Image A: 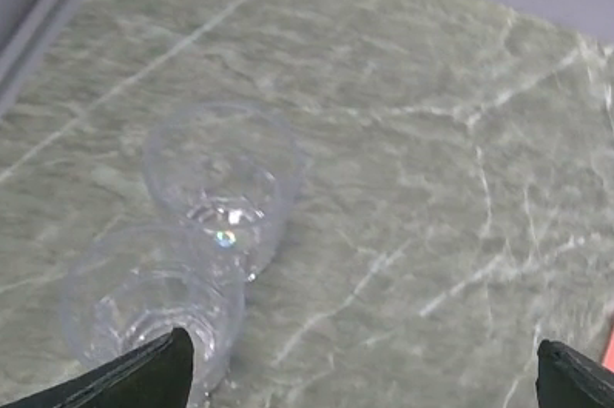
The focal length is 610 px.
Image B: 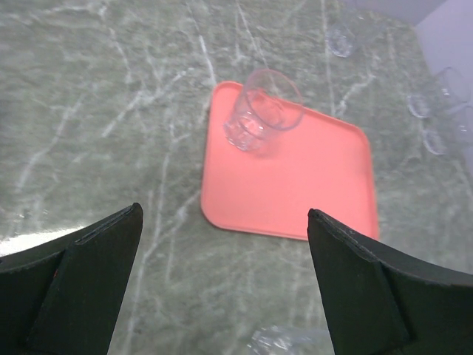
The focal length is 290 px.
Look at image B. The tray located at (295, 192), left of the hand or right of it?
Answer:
right
